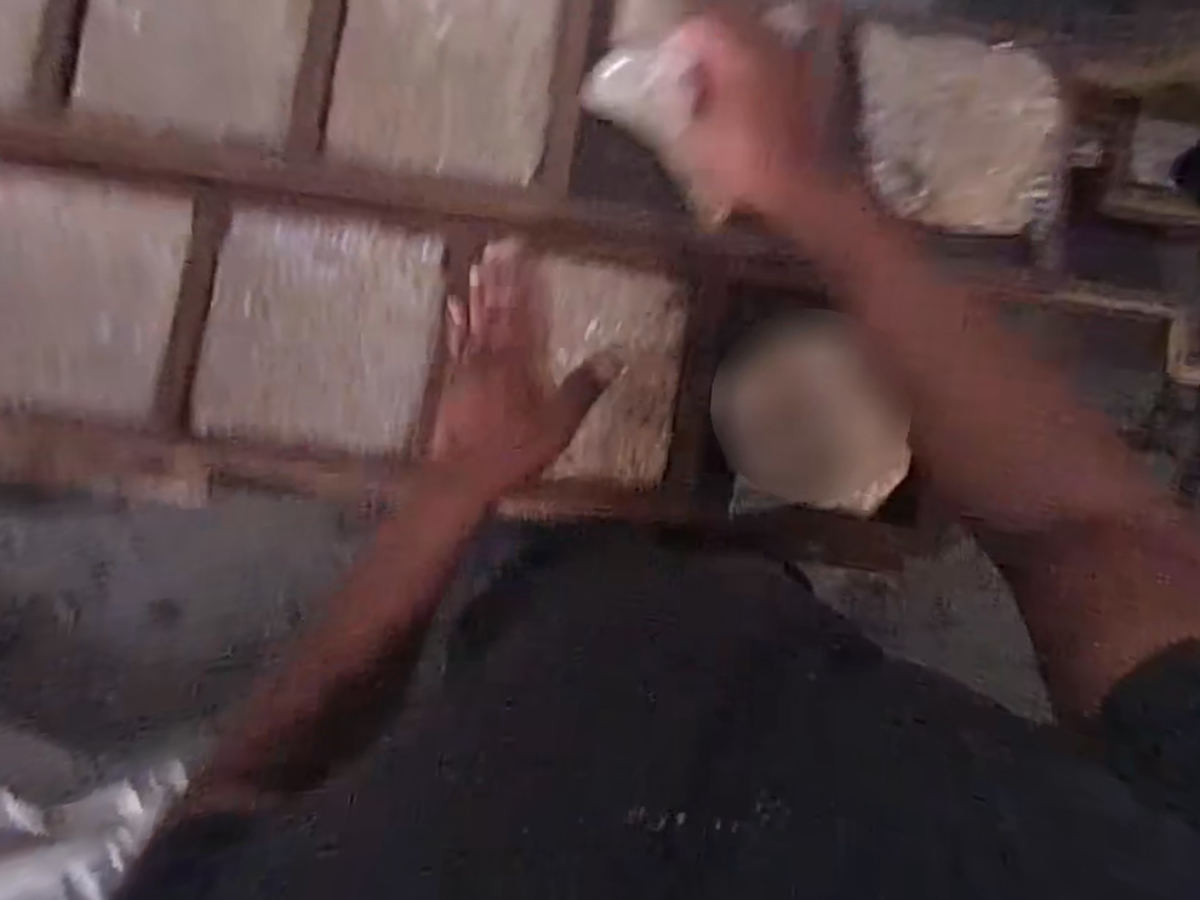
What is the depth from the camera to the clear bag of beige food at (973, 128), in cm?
61.1
